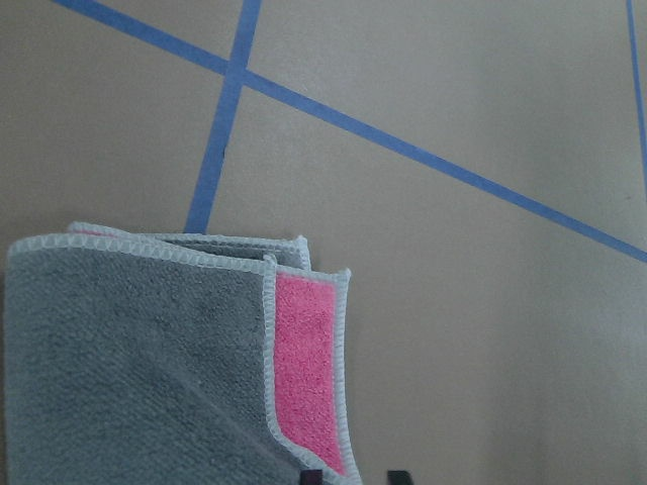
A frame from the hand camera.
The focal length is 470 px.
The spot at (255,363) lies at roughly 20 centimeters from the camera.
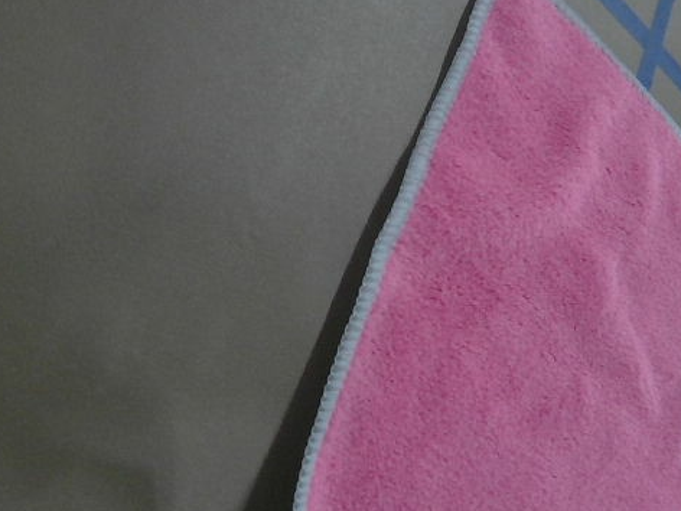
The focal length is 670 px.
The spot at (419,59) lies at roughly 22 centimeters from the camera.
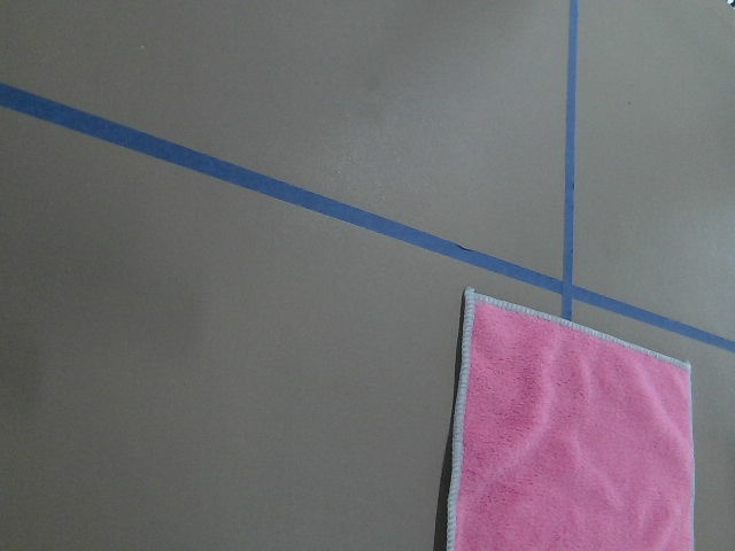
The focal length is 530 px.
The spot at (564,419) lies at roughly 36 centimeters from the camera.
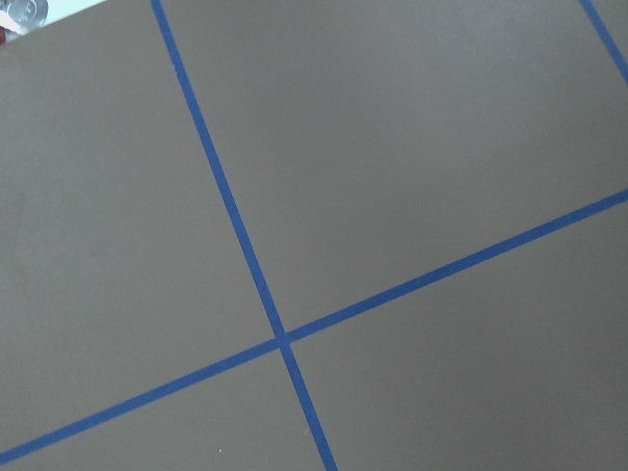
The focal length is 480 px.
The spot at (615,329) lies at roughly 43 centimeters from the camera.
